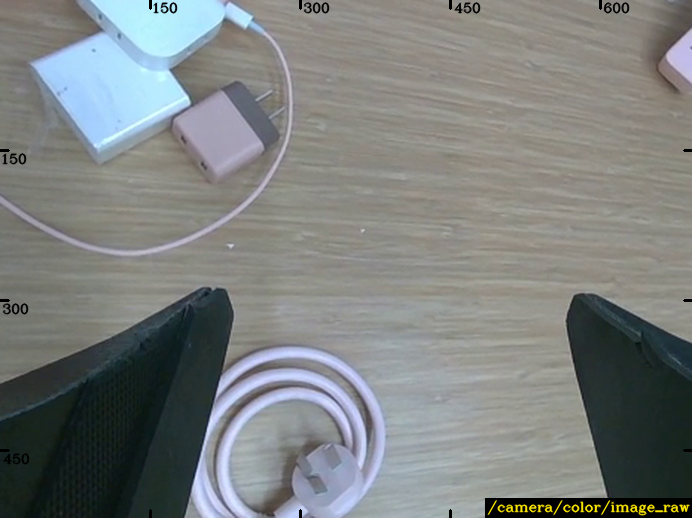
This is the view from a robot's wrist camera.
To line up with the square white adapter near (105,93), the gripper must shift left.
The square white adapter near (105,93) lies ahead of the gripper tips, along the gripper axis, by 16.1 cm.
